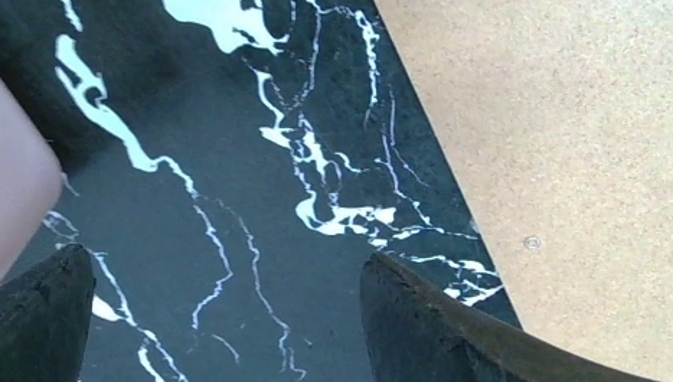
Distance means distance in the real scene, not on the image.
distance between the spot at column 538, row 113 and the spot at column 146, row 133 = 118 millimeters.
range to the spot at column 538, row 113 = 181 millimeters.
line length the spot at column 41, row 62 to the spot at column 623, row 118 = 172 millimeters.
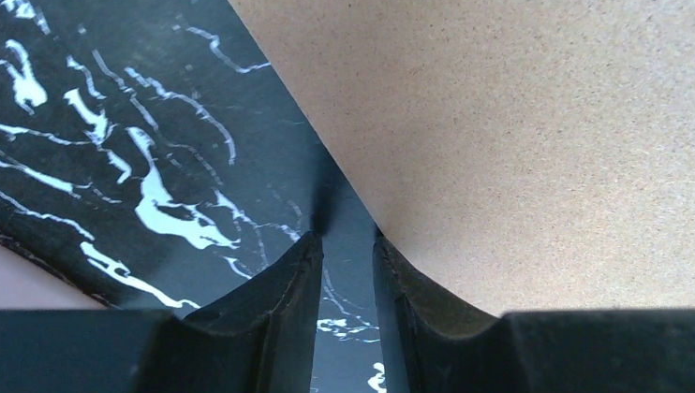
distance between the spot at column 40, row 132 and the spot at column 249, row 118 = 74 millimeters.
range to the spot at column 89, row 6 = 103 millimeters.
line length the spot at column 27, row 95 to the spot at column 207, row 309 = 100 millimeters.
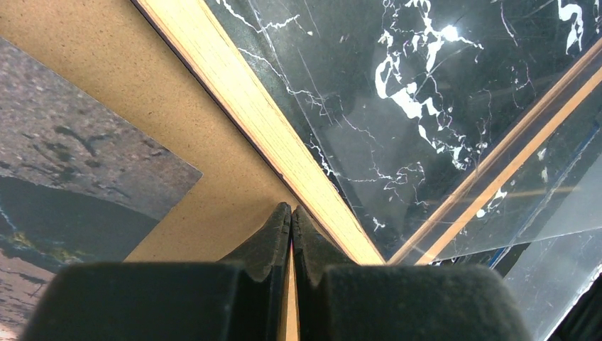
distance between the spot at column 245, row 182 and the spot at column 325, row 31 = 80 millimeters.
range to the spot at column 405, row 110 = 186 millimeters.
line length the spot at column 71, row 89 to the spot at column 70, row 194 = 39 millimeters.
